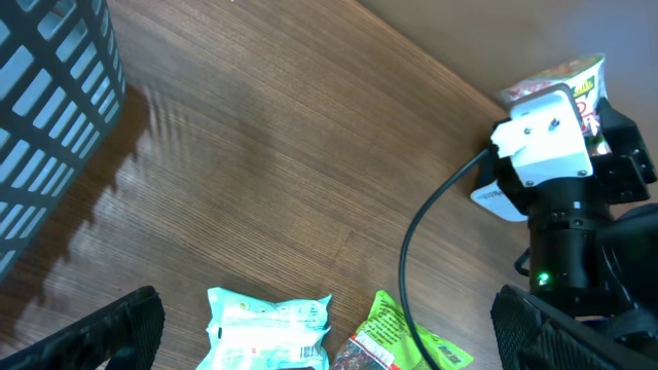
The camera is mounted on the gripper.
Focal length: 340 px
Looking through the camera, the point at <242, 298> is about 0.313 m away.
The depth gap between the point at <130, 235> and the farther point at <303, 131> is 0.076 m.
Seen from the camera, the point at <325, 336> lies at a depth of 0.362 m.
The camera is separated from the point at <359, 206> by 0.402 m.
Measured point to point, the point at <359, 206> and the point at <325, 336> are 0.151 m apart.
Looking through the camera, the point at <629, 56> is about 0.365 m away.
The point at <181, 163> sits 0.346 m from the camera.
The point at <303, 131> and the point at <130, 235> sit about 0.211 m from each other.
